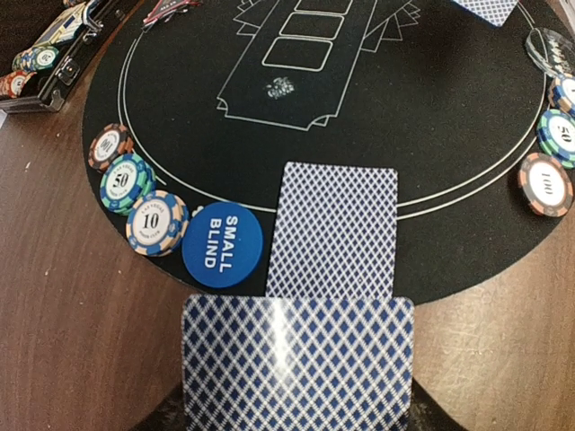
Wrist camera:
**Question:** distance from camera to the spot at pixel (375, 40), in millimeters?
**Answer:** 189 millimeters or so.

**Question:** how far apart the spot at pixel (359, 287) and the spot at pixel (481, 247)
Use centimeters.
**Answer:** My estimate is 6.9 centimeters.

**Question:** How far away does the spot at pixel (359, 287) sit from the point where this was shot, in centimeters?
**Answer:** Around 14.3 centimeters.

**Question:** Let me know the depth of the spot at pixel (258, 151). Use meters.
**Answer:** I'd estimate 0.177 meters.

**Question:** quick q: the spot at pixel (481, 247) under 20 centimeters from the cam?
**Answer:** yes

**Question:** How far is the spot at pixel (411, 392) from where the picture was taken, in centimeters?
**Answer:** Approximately 7.0 centimeters.

